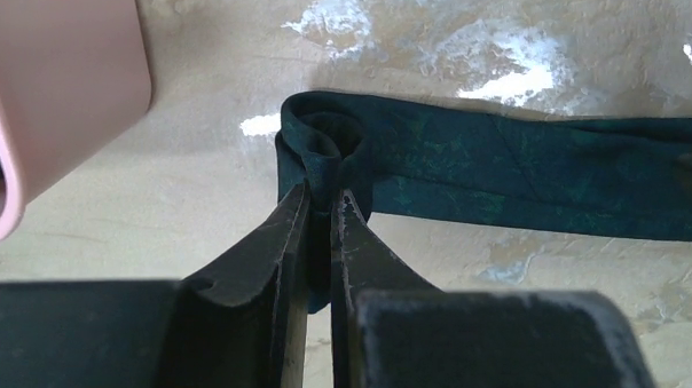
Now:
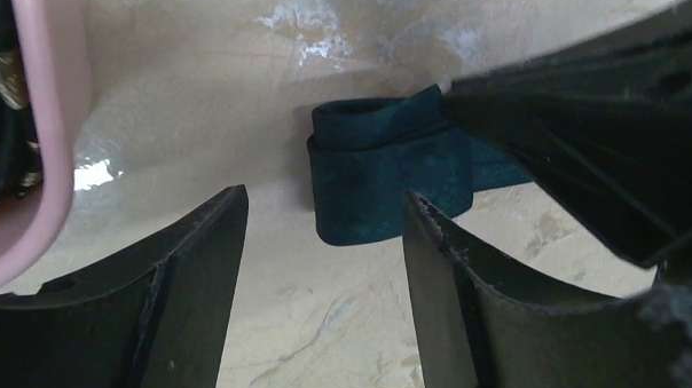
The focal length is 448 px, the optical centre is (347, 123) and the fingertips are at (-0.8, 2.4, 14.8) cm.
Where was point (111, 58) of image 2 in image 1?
[169, 58]
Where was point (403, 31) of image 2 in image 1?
[451, 37]
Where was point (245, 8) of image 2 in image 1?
[274, 13]
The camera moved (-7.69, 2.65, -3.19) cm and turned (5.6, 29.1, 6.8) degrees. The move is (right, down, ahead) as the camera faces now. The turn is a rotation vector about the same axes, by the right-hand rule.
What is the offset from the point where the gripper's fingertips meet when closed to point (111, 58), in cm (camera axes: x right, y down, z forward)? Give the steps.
Match in image 1: (169, 58)
Lens distortion: small
With the camera's turn undone = (169, 58) rotated by (-5.6, -29.1, -6.8) degrees = (-205, 133)
Disparity in x = -205 - 111 = -316 px
Pixels from centre = -205 - 347 = -552 px
Depth = (focal length × move right - pixels from centre × move ahead) / disparity = (448 × (-7.69) - (-552) × (-3.19)) / (-316) = (-3445.12 - 1760.88) / (-316) = -5206 / (-316) = 16.5 cm
Right of the camera = (x - centre x) × depth / focal length = (111 - 347) × 16.5 / 448 = -8.7 cm
Down from the camera = (y - centre y) × depth / focal length = (58 - 123) × 16.5 / 448 = -2.4 cm
From the fingertips = (right, down, depth) - fingertips = (-8.7, -2.4, 16.5) - (-0.8, 2.4, 14.8) = (-7.9, -4.8, 1.7) cm
Between the fingers? no
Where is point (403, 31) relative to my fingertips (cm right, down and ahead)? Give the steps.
Match in image 1: (451, 37)
Lens distortion: small
With the camera's turn undone = (451, 37) rotated by (-5.6, -29.1, -6.8) degrees = (210, 84)
Disparity in x = 210 - 403 = -193 px
Pixels from centre = 210 - 347 = -137 px
Depth = (focal length × move right - pixels from centre × move ahead) / disparity = (448 × (-7.69) - (-137) × (-3.19)) / (-193) = (-3445.12 - 437.03) / (-193) = -3882.15 / (-193) = 20.1 cm
Right of the camera = (x - centre x) × depth / focal length = (403 - 347) × 20.1 / 448 = 2.5 cm
Down from the camera = (y - centre y) × depth / focal length = (31 - 123) × 20.1 / 448 = -4.1 cm
From the fingertips = (right, down, depth) - fingertips = (2.5, -4.1, 20.1) - (-0.8, 2.4, 14.8) = (3.3, -6.5, 5.3) cm
Between the fingers? no
